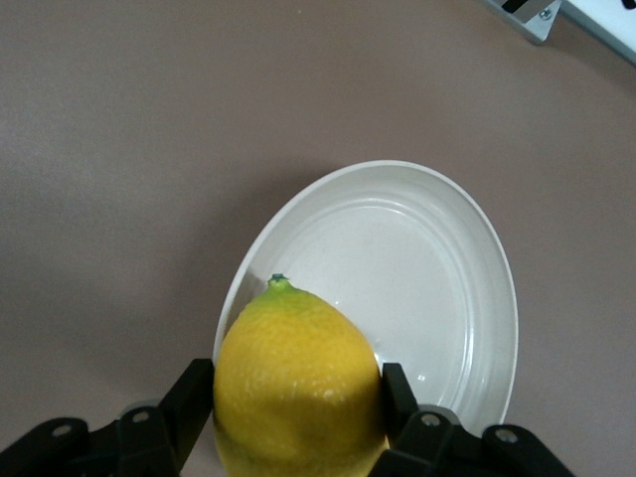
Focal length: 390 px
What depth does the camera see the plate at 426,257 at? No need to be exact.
23cm
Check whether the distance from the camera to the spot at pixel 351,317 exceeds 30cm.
No
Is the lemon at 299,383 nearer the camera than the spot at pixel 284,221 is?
Yes
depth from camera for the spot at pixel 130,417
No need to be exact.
11cm
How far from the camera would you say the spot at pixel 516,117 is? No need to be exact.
28cm
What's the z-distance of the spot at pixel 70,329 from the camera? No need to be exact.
20cm
